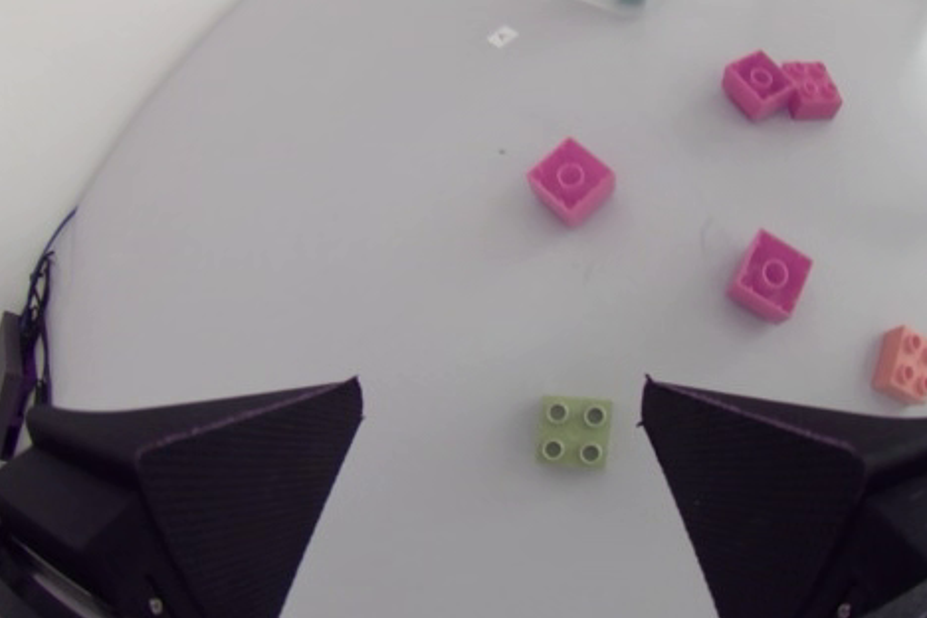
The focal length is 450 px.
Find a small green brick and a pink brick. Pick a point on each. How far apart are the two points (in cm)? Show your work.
Small green brick: pixel (573, 428), depth ≈ 18.2 cm
Pink brick: pixel (771, 272), depth ≈ 18.3 cm
Offset in the image plane ≈ 11.6 cm
Depth offset = 18.3 - 18.2 = 0.1 cm
Total distance = √(offset in the image plane² + depth offset²) = √(11.6² + 0.1²) = 11.6 cm
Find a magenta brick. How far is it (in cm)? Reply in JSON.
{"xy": [759, 88], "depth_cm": 20.6}
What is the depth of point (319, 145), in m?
0.29
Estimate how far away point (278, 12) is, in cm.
37.3
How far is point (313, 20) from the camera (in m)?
0.35
